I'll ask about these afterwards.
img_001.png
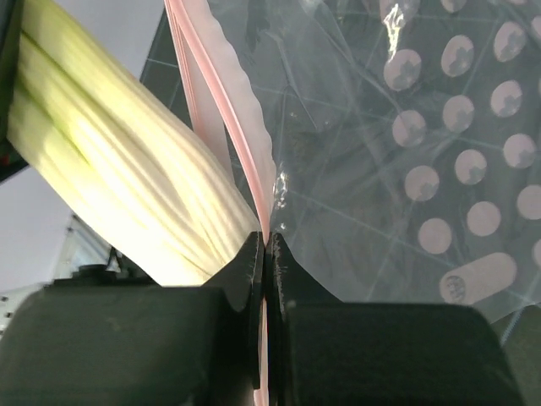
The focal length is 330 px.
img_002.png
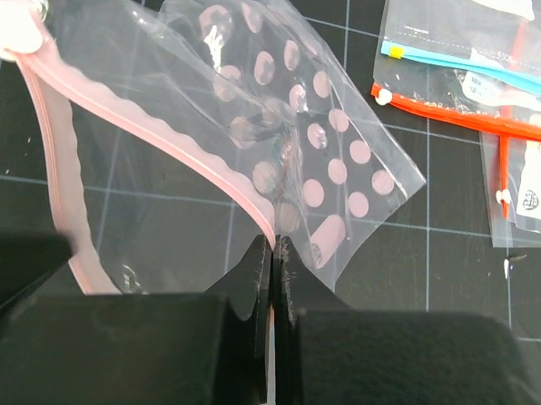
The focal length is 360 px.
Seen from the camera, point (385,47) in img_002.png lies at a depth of 392 millimetres.
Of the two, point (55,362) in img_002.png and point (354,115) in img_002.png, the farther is point (354,115) in img_002.png.
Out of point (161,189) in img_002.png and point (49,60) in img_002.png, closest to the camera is point (49,60) in img_002.png.
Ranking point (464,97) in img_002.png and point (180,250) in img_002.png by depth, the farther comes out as point (464,97) in img_002.png.
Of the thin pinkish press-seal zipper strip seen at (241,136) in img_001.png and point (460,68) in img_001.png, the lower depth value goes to the thin pinkish press-seal zipper strip seen at (241,136) in img_001.png.
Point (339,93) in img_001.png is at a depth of 336 millimetres.
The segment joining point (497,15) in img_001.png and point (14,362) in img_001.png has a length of 377 millimetres.
